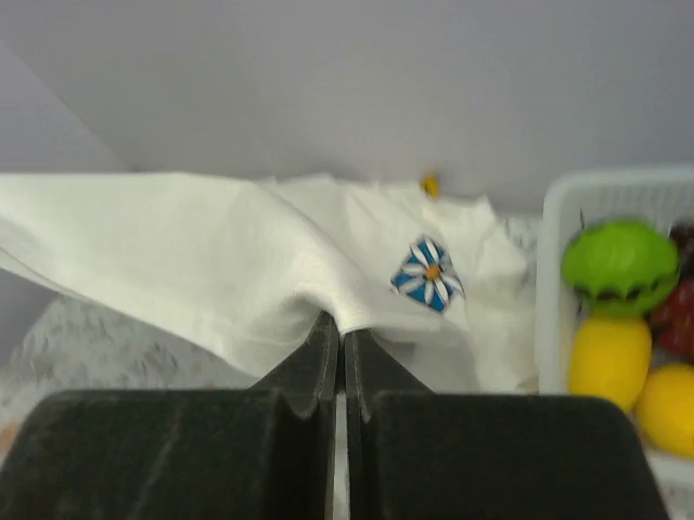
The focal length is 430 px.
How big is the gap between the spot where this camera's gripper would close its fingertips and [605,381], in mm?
252

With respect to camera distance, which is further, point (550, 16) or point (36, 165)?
point (36, 165)

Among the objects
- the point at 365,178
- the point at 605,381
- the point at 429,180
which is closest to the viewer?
the point at 605,381

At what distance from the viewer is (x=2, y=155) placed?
68.8cm

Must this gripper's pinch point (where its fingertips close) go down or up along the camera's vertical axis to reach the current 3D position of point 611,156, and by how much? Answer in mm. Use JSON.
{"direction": "up", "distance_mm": 117}

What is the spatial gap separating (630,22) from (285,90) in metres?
0.376

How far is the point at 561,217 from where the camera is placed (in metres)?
0.357

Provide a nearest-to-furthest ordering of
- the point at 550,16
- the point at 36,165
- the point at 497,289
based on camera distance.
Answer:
the point at 550,16, the point at 497,289, the point at 36,165

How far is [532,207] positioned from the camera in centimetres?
48.7

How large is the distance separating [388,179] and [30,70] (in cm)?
63.0

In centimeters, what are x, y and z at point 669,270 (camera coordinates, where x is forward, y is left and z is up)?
(30.4, -23.3, -0.4)

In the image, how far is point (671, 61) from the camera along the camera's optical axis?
361 mm

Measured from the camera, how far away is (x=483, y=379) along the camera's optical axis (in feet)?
1.328

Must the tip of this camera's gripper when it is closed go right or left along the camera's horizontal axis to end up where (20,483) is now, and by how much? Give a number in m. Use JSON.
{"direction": "left", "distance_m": 0.022}

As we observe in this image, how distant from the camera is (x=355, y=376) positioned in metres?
0.087

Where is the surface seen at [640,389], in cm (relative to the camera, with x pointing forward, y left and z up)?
(30.5, -21.2, -9.0)

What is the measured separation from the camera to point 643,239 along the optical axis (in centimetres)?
29.8

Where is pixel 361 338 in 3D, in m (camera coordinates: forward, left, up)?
(0.112, -0.004, -0.019)

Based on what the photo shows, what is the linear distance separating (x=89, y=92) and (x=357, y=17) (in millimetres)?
529

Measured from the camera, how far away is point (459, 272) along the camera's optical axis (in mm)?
474

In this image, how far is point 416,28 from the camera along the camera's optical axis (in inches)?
16.46

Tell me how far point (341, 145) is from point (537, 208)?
0.276 meters

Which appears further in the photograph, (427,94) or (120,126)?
(120,126)

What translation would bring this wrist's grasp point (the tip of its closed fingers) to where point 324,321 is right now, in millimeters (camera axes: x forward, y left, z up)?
(-20, 5, 2)

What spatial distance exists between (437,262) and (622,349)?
21.7 centimetres

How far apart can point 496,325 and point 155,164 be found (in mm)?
689

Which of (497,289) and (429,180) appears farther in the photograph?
(429,180)
